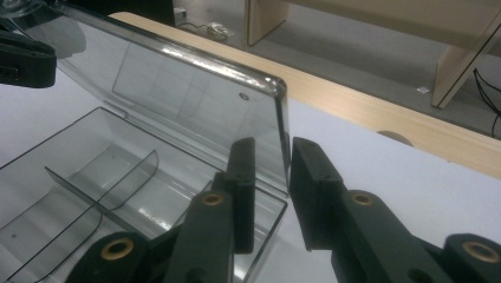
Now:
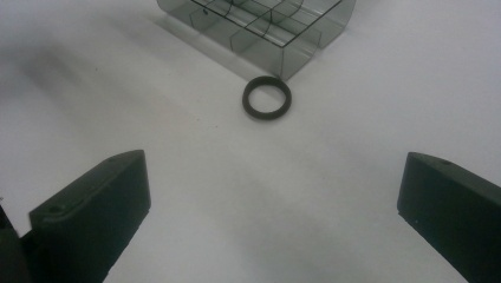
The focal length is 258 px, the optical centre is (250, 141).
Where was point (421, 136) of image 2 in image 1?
out of view
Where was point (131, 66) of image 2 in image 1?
out of view
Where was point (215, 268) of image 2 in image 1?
out of view
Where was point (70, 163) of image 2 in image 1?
out of view
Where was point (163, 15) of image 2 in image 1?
out of view
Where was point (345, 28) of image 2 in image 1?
[275, 235]
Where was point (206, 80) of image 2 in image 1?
out of view
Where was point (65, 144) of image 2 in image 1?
out of view
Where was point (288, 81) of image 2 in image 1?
out of view
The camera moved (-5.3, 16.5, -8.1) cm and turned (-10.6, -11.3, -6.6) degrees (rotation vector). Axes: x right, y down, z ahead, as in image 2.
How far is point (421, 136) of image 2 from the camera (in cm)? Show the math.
Match in image 1: out of view, so can't triangulate
Depth by eye ≈ 20.6 cm
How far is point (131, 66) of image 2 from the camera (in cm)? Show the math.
Match in image 1: out of view, so can't triangulate
Depth by eye ≈ 26.3 cm
